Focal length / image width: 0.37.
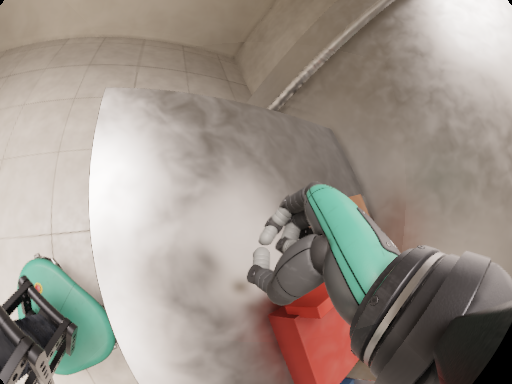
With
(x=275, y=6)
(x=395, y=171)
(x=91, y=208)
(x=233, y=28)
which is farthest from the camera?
(x=233, y=28)

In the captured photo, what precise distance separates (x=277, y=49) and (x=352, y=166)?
1.92 metres

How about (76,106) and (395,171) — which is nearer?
(395,171)

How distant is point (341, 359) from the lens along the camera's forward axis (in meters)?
0.20

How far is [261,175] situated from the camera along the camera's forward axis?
0.36 m

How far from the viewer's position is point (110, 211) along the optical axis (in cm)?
19.1

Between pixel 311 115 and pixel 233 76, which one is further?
pixel 233 76

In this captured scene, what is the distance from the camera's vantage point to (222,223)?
276 mm

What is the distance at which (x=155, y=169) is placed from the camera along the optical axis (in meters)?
0.25

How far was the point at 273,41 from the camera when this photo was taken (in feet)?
5.90

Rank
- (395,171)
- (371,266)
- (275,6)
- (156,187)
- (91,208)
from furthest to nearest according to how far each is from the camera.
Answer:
(275,6) > (395,171) > (156,187) > (91,208) > (371,266)

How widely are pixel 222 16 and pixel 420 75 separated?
2.53 metres

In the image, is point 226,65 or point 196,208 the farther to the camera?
point 226,65

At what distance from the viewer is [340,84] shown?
633 mm

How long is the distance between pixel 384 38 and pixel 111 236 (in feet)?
3.11

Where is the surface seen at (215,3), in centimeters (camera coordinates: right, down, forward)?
(-50.3, -234.2, 150.3)

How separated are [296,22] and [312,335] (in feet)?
8.09

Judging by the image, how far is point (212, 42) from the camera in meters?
2.08

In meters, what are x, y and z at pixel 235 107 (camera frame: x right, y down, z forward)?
(-0.048, -0.197, 0.413)

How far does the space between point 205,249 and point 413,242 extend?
644 millimetres

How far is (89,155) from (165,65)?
4.461ft

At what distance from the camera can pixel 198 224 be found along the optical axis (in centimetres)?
25.4

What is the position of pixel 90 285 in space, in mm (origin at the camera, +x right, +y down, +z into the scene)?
(-872, 493, 649)
